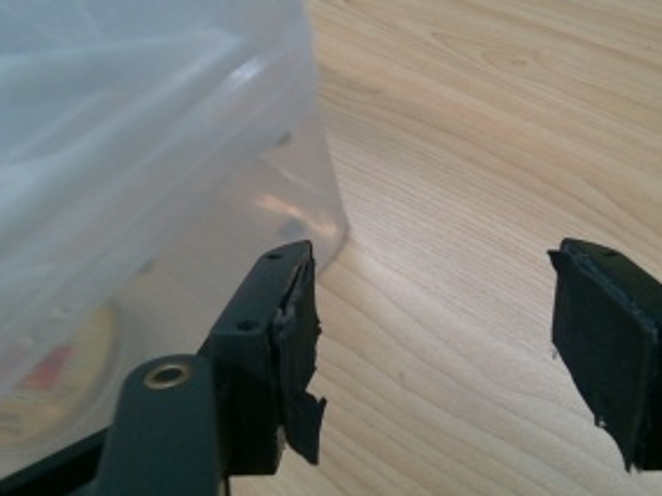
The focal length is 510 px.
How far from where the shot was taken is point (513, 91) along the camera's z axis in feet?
0.92

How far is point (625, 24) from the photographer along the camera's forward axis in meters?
0.29

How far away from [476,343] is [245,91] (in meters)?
0.13

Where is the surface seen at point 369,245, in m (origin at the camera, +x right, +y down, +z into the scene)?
(0.019, -0.001, 0.243)

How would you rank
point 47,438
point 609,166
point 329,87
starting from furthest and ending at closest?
1. point 329,87
2. point 609,166
3. point 47,438

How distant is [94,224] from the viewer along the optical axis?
0.13 m

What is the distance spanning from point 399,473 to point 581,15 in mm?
294

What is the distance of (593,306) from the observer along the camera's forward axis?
7.9 centimetres

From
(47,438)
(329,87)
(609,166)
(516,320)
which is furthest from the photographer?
(329,87)

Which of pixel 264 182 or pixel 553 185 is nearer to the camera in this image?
pixel 264 182

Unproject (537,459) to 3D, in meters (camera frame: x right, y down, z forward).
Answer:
(0.076, 0.078, 0.178)

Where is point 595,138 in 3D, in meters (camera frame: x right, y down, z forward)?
(0.139, -0.058, 0.250)

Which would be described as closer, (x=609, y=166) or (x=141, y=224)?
(x=141, y=224)

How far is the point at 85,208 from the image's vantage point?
13.3 cm

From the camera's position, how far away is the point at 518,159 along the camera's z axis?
253 millimetres

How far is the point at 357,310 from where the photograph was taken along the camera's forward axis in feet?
0.74

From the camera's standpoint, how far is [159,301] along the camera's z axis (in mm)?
182

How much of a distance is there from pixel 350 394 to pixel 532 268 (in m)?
0.10

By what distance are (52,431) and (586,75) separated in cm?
30.2

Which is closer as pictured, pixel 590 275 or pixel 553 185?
pixel 590 275

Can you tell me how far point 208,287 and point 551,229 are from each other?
15.3cm

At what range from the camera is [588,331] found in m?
0.08

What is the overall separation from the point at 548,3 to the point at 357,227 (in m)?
0.21
